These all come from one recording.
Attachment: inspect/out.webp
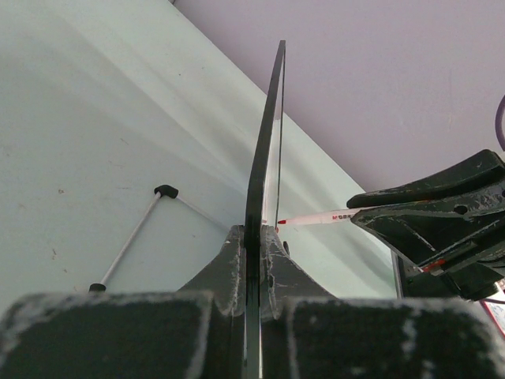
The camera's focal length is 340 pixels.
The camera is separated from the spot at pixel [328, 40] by 28.8 in.
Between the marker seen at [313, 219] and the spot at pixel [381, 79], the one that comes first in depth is the marker seen at [313, 219].
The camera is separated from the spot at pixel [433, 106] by 29.1 in.
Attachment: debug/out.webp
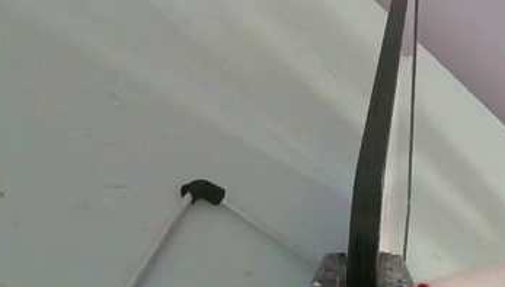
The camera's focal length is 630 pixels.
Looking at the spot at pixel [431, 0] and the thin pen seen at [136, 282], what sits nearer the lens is the thin pen seen at [136, 282].
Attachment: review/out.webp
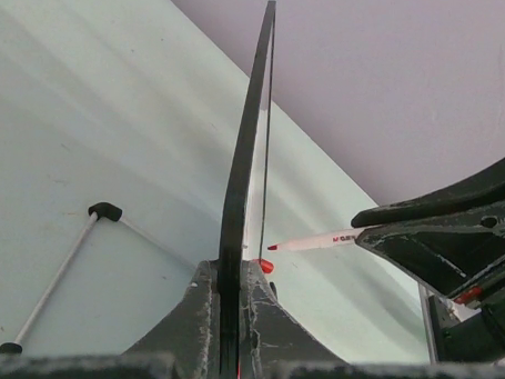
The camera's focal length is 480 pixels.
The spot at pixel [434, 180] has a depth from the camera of 33.9 in.
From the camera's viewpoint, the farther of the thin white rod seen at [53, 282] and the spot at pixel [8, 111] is the spot at pixel [8, 111].
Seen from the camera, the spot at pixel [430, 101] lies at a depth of 31.8 in.
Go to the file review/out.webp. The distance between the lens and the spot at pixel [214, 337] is 3.5 in.
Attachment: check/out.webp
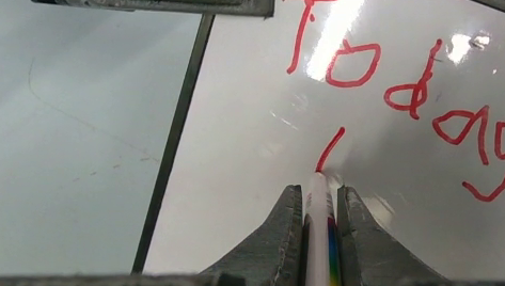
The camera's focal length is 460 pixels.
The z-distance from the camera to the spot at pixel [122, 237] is 12.0 in.
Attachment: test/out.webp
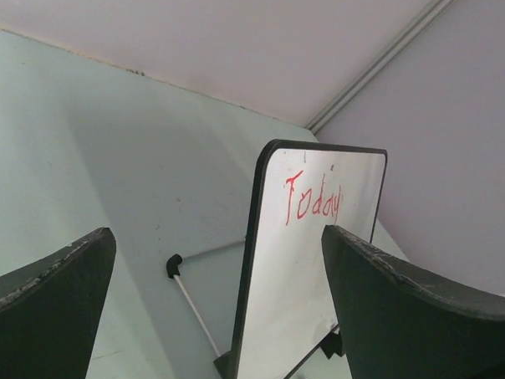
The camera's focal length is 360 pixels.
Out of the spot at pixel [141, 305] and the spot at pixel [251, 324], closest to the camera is the spot at pixel [251, 324].
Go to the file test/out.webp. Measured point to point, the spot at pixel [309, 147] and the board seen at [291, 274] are 3.9 in apart.
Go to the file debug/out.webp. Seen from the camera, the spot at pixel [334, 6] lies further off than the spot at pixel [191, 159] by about 11.7 in.
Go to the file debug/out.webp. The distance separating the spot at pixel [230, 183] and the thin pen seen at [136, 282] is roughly 4.2 in.
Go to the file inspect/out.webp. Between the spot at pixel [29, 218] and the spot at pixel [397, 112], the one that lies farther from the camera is the spot at pixel [397, 112].
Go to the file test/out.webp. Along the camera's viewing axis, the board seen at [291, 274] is 11.2 in out.
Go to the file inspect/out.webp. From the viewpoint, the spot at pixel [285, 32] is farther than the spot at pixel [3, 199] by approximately 19.7 in.
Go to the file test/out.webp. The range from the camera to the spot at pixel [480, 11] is 31.2 in.
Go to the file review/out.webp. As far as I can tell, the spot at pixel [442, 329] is 25.6 in from the camera.
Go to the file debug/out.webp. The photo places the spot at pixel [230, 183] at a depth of 15.5 in.
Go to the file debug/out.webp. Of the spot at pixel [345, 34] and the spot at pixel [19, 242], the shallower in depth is the spot at pixel [19, 242].
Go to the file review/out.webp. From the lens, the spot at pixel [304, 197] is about 25.5 in away.
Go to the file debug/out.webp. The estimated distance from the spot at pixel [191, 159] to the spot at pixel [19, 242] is 4.8 in.
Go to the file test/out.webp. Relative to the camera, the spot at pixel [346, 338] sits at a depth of 4.9 in.
